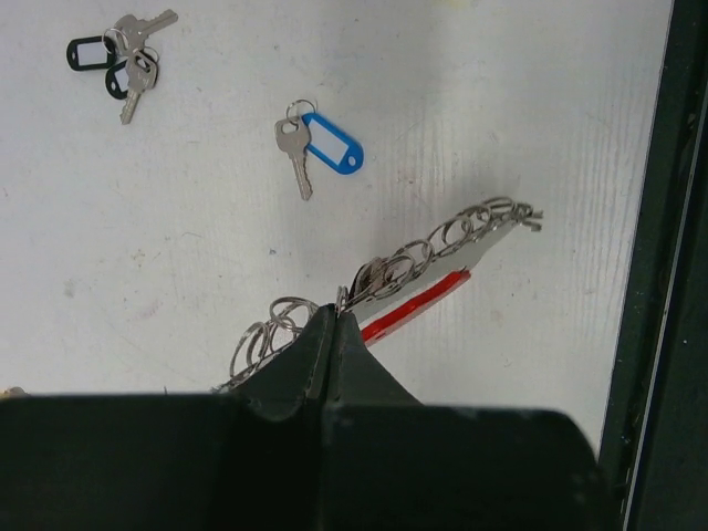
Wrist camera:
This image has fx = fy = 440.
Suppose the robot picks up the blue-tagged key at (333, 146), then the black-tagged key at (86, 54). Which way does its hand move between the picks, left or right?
Left
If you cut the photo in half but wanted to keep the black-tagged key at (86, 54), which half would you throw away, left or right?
Right
